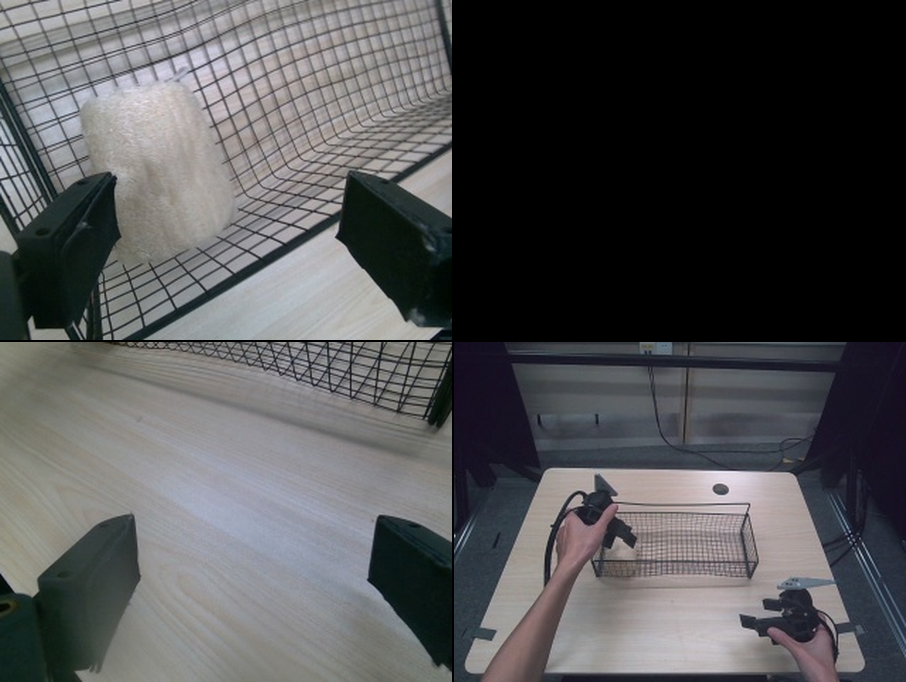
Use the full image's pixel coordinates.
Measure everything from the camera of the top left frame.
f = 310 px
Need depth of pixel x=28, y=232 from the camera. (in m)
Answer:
0.061 meters
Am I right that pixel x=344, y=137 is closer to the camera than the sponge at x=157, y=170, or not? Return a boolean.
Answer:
false
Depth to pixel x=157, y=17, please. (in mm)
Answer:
187 millimeters
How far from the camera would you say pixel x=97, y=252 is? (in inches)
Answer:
3.2 inches
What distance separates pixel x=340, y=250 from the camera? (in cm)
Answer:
25.8 centimeters
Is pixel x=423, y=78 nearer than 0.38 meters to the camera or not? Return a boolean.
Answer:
true
